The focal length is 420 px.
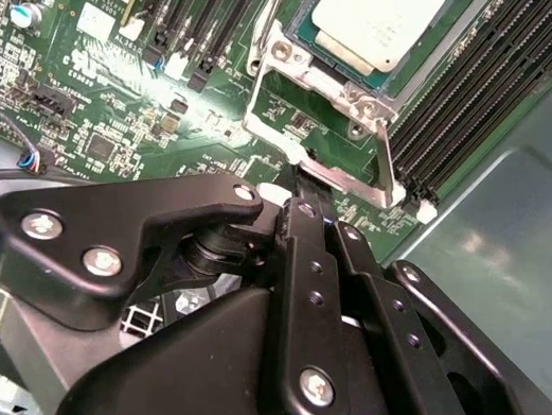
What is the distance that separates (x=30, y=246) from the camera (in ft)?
0.213

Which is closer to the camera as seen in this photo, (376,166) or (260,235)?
(260,235)

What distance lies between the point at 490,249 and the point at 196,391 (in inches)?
6.35

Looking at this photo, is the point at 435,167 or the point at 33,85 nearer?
the point at 33,85

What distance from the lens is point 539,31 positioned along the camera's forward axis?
17.7 centimetres

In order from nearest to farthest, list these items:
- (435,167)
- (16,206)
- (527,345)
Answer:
(16,206) → (527,345) → (435,167)

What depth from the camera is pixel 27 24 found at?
16.6 cm

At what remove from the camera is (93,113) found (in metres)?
0.195

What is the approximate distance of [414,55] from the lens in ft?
0.597

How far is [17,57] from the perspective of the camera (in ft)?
0.593

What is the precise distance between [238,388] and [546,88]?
199mm

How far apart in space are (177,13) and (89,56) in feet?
0.148

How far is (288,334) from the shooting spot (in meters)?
0.071

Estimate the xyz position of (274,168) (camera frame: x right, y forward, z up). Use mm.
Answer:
(-1, 211, 20)

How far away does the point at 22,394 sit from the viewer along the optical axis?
0.574 feet

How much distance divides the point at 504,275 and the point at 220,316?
0.139 meters

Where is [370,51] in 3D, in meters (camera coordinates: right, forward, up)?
(0.039, 0.174, 0.065)

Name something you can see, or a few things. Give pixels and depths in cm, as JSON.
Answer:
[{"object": "cpu cover", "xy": [389, 159], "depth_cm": 19.3}]
